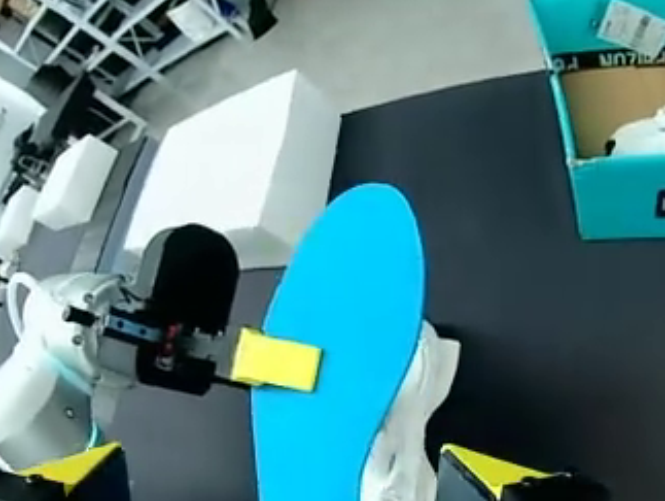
Input: Between the insole at [338, 384] and the shoe at [406, 427], which is nearer the lens?
Output: The insole
Input: What's the depth to the point at [9, 122] (centimeters)? Round it.
Output: About 351 cm
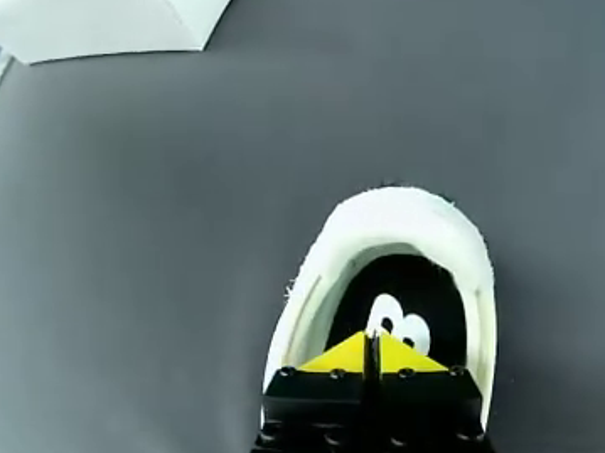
Input: What's the depth to the point at [189, 147] (centimeters)? Round it.
Output: About 24 cm
